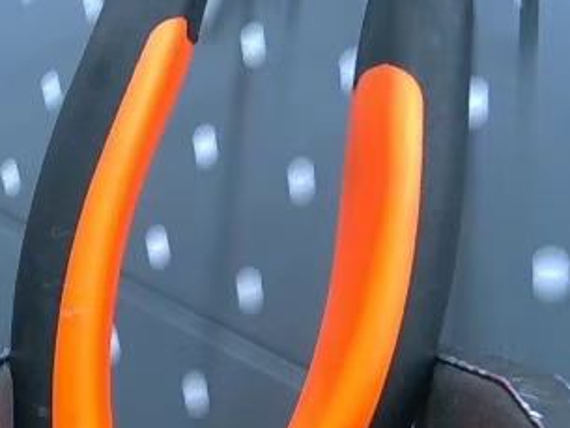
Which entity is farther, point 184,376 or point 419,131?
point 184,376

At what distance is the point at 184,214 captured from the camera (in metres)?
0.162

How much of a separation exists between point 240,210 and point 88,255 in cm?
7.3

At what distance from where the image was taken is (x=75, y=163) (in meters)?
0.089

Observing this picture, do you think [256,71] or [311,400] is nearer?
[311,400]

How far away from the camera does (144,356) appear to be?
0.155 metres

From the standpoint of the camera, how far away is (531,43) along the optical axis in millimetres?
147

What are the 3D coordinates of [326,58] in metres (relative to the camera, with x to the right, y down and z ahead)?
(0.008, -0.032, 0.160)

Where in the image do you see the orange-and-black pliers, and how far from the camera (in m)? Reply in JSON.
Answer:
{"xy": [111, 305], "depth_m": 0.089}

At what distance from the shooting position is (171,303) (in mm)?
157

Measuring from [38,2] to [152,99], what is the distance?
114mm

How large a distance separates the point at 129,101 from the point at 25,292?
2.7cm

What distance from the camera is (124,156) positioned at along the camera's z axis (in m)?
0.090

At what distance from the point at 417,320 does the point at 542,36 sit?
0.080 m

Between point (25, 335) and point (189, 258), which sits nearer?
point (25, 335)

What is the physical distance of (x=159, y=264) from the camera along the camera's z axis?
0.160m

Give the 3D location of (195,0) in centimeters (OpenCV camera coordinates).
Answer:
(-1.2, -2.7, 9.6)

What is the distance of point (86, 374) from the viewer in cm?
8.5
